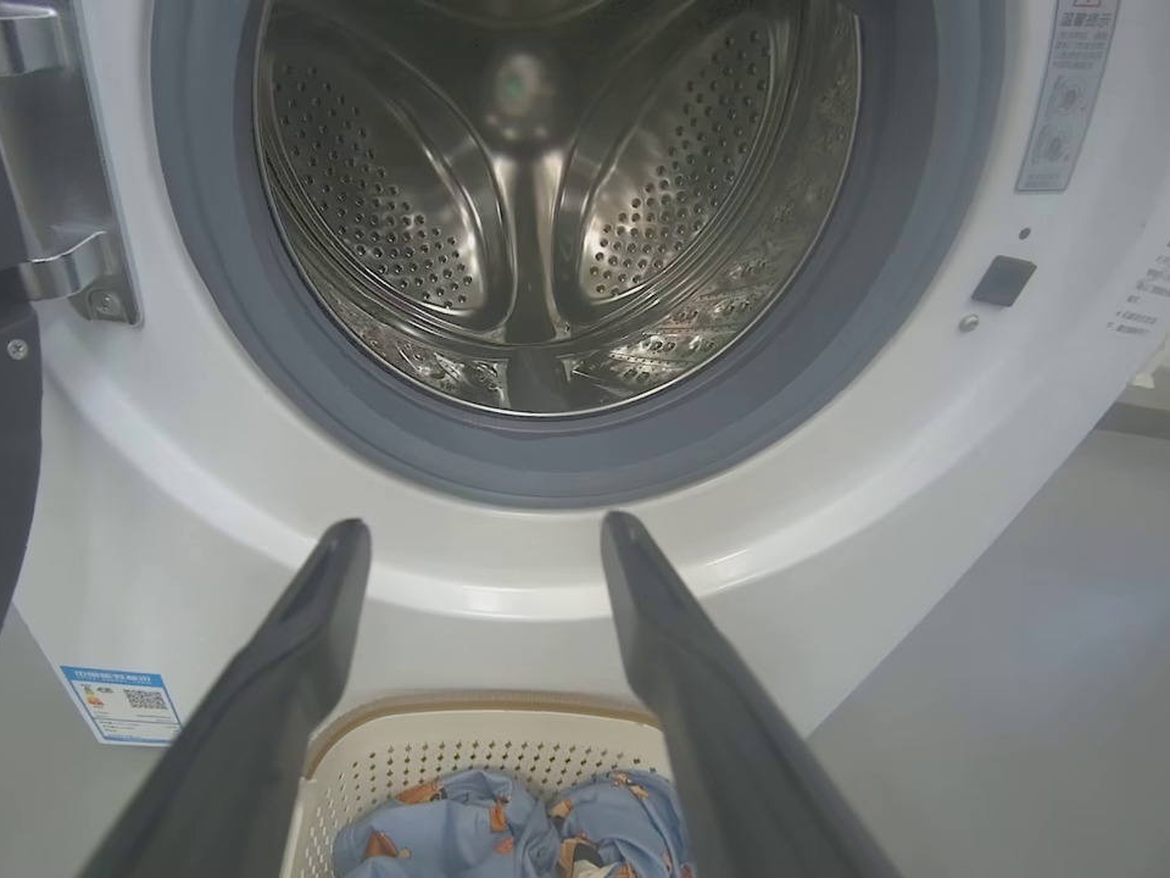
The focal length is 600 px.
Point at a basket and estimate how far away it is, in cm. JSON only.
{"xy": [547, 739], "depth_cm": 43.6}
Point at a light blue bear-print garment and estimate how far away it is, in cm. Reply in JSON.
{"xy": [461, 827], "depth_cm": 41.0}
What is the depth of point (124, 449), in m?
0.28
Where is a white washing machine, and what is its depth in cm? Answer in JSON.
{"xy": [726, 266], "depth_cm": 57.4}
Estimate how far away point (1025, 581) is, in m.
0.81
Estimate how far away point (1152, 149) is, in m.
0.23
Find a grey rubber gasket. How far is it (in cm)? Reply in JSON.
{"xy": [607, 459], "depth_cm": 33.3}
